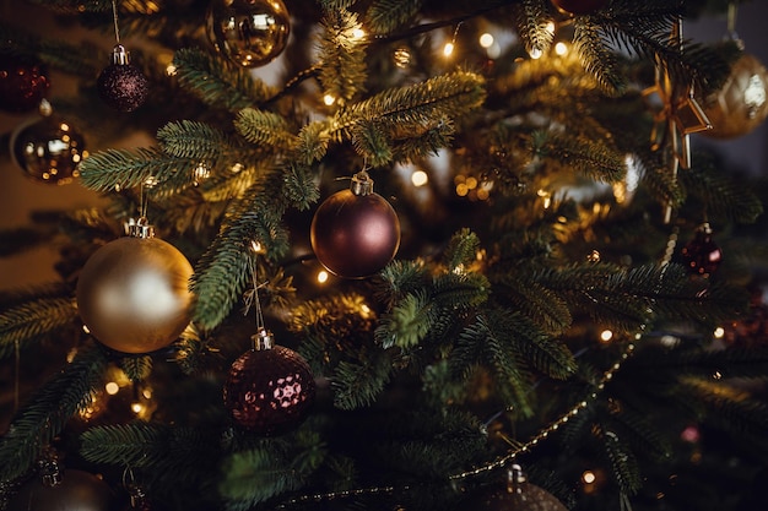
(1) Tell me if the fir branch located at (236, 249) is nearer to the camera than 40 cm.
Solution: nope
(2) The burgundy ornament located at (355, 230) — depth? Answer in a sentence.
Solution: Along the camera's viewing axis, the burgundy ornament located at (355, 230) is 68.1 cm out.
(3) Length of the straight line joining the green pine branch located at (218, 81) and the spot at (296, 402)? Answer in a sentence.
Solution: The green pine branch located at (218, 81) and the spot at (296, 402) sit about 24.0 cm from each other.
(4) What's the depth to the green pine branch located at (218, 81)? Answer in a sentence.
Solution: The range from the camera to the green pine branch located at (218, 81) is 73.4 cm.
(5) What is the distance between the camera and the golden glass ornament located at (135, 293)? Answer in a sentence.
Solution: The camera is separated from the golden glass ornament located at (135, 293) by 68.4 cm.
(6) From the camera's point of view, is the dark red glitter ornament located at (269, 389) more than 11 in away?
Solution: yep
